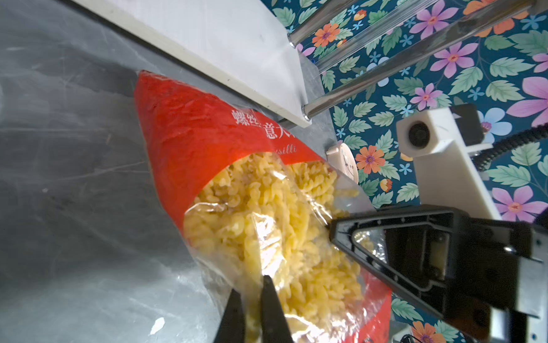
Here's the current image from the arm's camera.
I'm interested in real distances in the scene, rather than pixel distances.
What's the spatial distance between the spot at 333,196 and the spot at 450,17? Answer: Approximately 761 mm.
What's the distance to the spot at 342,66 from the camera position? Answer: Approximately 788 mm.
So how far away from us is the spot at 333,196 in this picture? Answer: Approximately 156 mm.
Checking: how far is the spot at 446,159 from the spot at 96,241? Answer: Approximately 281 mm.
How far is it from the spot at 342,66 over to the spot at 502,91? Answer: Approximately 420 mm.
Where along the depth axis is the spot at 502,91, counting from the camera? Answer: Approximately 559 mm.
